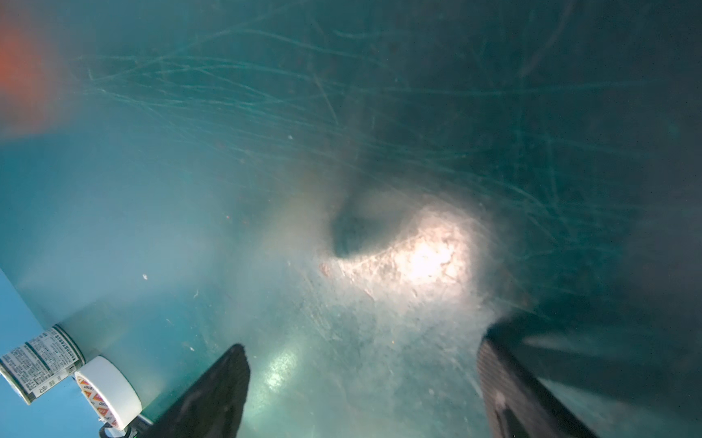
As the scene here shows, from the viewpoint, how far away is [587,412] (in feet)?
0.284

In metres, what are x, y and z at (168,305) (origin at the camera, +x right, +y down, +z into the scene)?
(-0.133, 0.059, 0.204)

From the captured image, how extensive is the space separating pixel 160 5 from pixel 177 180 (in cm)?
7.0

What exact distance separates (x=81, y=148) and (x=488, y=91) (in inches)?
8.88

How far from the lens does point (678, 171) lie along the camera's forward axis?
0.055 metres

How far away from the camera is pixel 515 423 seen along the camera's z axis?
0.259 feet

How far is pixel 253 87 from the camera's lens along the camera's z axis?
0.094 meters

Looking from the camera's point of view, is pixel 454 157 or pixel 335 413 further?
pixel 335 413

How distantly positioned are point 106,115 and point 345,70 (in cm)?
14.2

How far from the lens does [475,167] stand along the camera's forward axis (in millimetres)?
72

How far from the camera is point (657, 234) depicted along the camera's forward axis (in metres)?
0.060

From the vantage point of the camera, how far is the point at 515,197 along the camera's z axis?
71 mm

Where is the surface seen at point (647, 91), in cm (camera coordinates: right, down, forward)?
(5.9, -2.4, 5.2)

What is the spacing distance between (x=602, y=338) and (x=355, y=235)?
7.7 cm

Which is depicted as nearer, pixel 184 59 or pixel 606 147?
pixel 606 147

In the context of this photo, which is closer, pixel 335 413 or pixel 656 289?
pixel 656 289

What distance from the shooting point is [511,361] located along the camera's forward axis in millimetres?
77

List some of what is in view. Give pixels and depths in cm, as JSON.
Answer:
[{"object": "tin can", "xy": [37, 365], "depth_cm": 39.9}]
